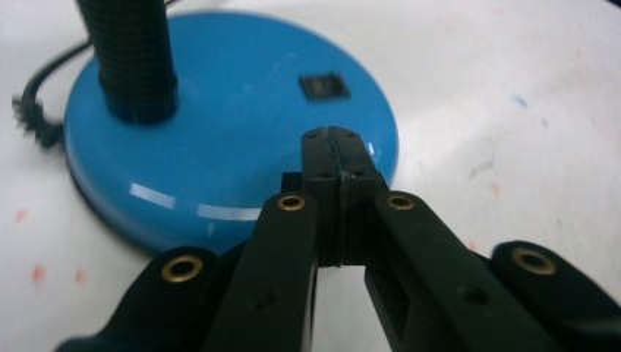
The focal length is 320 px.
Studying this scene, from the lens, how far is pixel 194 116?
0.12m

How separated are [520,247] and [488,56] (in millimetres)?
241

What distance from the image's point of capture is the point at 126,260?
0.11 meters

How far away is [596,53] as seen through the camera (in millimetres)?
301

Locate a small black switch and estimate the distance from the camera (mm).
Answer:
[324, 87], 148 mm

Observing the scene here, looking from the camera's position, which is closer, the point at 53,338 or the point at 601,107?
the point at 53,338

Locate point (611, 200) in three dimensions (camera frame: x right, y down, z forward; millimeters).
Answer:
(178, 14, 186)

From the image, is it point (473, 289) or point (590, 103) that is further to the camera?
point (590, 103)

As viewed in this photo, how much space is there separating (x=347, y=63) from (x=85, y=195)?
0.427 ft

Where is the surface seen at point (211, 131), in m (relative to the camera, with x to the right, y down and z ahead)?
(-0.038, -0.017, 0.122)

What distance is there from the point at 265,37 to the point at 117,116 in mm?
82

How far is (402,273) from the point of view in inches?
2.41

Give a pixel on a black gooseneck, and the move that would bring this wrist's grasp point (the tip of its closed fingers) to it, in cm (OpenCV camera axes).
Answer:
(131, 59), offset (-5.8, -3.0, -1.4)

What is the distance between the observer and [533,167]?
7.40 inches

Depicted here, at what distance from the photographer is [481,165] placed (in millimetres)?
180

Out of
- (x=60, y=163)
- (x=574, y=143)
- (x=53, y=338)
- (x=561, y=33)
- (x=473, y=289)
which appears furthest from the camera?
(x=561, y=33)

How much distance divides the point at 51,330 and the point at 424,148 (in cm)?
17.5

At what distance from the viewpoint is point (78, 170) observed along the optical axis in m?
0.11

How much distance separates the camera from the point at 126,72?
97 millimetres
